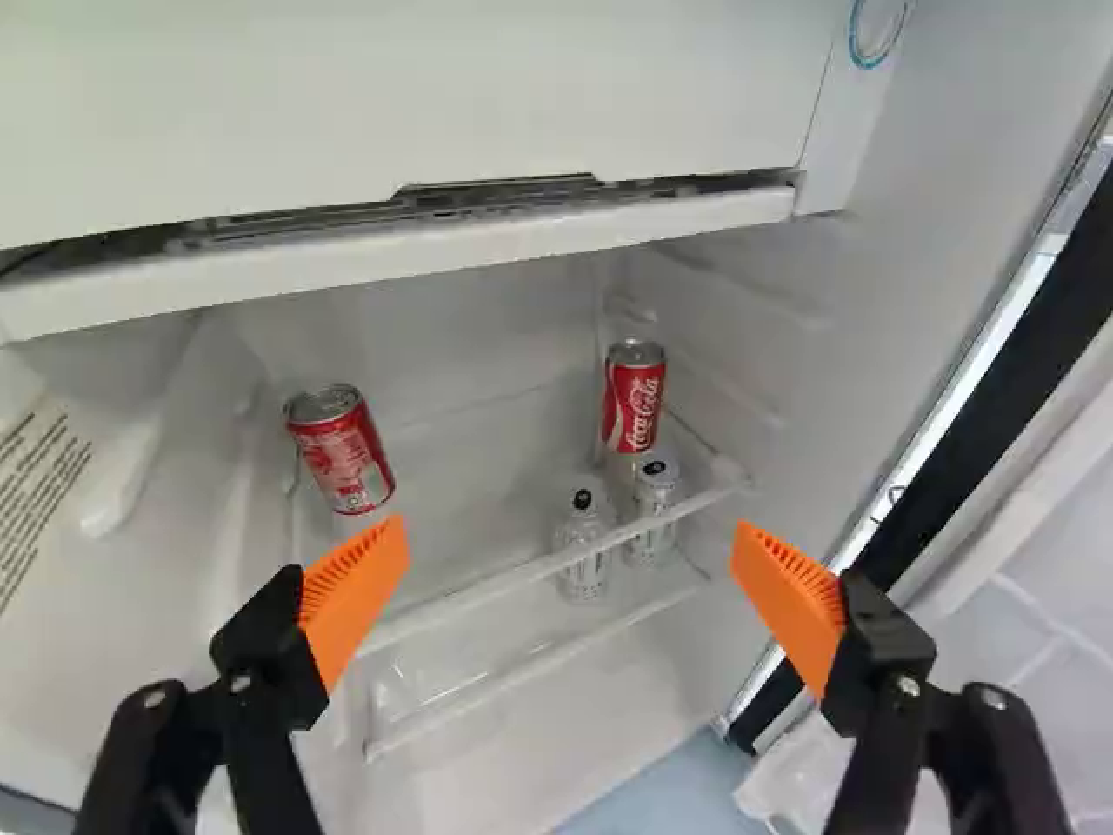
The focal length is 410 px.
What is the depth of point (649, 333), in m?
0.47
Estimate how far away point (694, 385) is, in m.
0.42
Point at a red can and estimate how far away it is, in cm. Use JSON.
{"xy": [343, 454], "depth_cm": 32.1}
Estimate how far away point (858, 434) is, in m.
0.29
